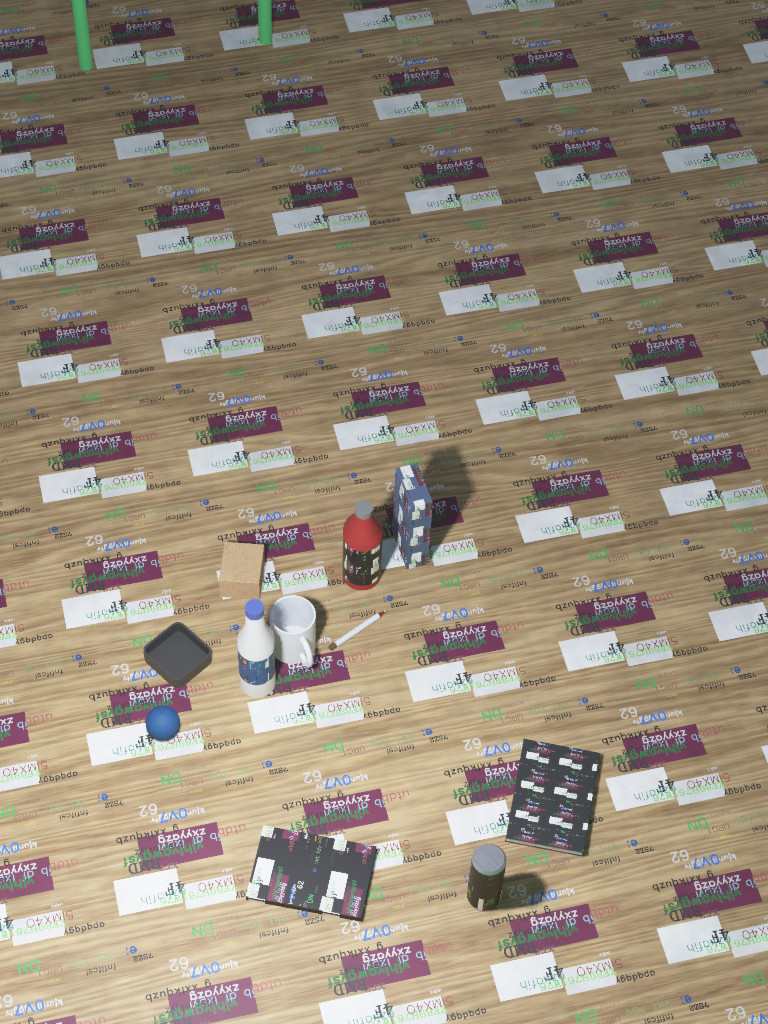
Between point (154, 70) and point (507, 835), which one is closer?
point (507, 835)

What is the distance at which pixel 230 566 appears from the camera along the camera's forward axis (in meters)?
3.554

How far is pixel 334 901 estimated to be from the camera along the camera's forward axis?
3242 millimetres

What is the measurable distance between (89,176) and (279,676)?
1221 mm

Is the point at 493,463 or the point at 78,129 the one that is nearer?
the point at 493,463

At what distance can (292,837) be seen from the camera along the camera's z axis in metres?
3.304

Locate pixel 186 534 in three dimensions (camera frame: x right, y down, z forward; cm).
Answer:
(-34.6, 3.9, 365.3)

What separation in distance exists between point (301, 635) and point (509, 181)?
3.934 feet

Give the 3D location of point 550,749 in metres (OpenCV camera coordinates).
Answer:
(0.272, 0.388, 3.408)

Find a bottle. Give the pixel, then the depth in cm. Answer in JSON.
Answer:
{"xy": [362, 548], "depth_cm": 349.1}

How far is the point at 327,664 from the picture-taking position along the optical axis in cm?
350.7

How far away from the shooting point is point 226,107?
4273mm

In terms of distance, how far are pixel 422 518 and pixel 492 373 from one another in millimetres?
481

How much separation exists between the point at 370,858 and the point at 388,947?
147 millimetres

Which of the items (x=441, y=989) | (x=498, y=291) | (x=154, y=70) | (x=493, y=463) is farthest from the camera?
(x=154, y=70)

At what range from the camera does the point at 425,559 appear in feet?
11.859

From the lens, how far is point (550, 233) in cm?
409.4

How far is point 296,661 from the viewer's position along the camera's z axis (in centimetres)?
350.0

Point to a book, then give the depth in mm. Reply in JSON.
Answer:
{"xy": [311, 873], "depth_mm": 3269}
